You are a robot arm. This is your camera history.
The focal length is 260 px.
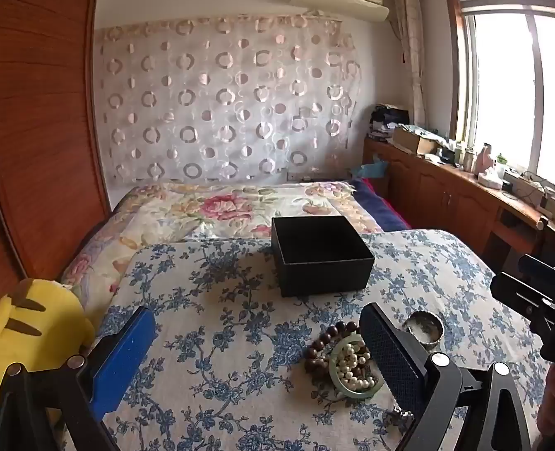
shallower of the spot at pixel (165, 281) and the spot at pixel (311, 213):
spot at pixel (165, 281)
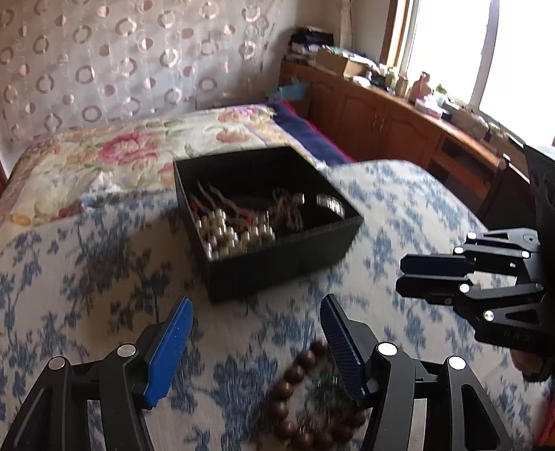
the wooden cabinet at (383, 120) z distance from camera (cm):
134.1
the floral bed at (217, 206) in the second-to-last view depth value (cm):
128.6
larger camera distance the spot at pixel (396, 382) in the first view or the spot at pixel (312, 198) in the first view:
spot at pixel (312, 198) in the first view
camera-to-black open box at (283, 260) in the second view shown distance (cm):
18.1
